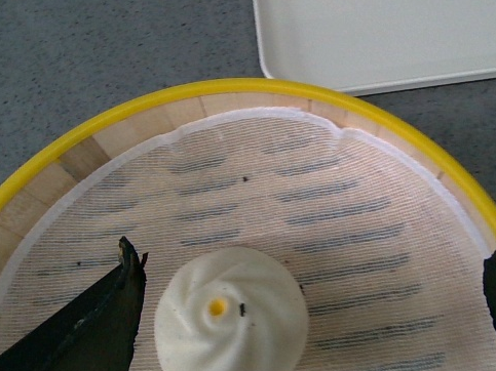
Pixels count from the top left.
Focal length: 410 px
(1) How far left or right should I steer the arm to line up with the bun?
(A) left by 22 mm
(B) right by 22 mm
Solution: (A) left by 22 mm
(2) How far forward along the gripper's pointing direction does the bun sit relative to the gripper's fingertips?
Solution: 14 mm
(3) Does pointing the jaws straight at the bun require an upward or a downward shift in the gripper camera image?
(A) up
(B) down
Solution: (B) down
